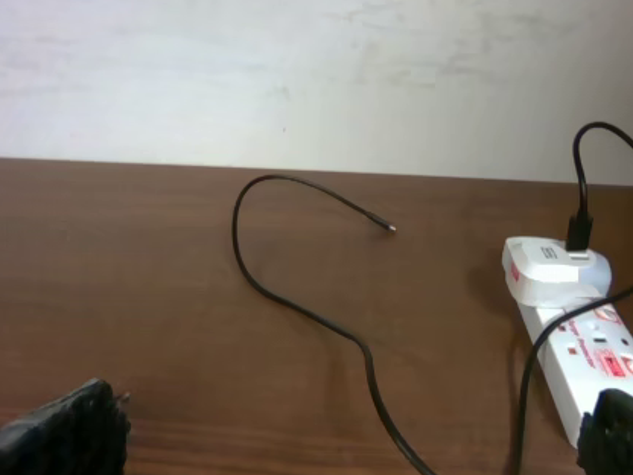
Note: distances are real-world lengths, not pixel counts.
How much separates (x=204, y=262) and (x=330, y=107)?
0.855 ft

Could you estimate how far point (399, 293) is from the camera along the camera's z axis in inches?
16.30

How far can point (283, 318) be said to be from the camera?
0.385m

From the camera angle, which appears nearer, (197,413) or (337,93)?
(197,413)

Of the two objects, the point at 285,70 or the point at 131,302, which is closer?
the point at 131,302

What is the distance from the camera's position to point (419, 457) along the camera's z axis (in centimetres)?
27.7

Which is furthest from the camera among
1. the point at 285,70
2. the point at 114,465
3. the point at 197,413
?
the point at 285,70

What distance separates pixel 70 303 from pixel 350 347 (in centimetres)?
22.2

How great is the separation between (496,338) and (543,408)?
2.63 inches

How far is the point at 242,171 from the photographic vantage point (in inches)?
25.08

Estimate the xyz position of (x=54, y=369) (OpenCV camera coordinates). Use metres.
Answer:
(-0.173, 0.087, 0.342)

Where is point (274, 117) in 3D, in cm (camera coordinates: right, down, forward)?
(-5.0, -14.7, 61.2)

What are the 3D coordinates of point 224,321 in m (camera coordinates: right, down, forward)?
(-0.069, 0.064, 0.382)

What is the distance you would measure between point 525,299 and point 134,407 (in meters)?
0.279

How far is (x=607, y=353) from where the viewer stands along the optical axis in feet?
1.020

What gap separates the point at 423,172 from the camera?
63.2cm

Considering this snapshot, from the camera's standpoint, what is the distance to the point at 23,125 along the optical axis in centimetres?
64.5

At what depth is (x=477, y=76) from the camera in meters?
0.566

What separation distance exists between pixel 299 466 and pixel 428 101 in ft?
1.474

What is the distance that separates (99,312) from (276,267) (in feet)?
0.472

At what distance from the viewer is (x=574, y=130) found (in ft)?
1.926

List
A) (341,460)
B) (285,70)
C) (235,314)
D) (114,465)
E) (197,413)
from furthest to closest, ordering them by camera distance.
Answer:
(285,70) → (235,314) → (197,413) → (341,460) → (114,465)

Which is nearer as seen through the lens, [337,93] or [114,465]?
[114,465]
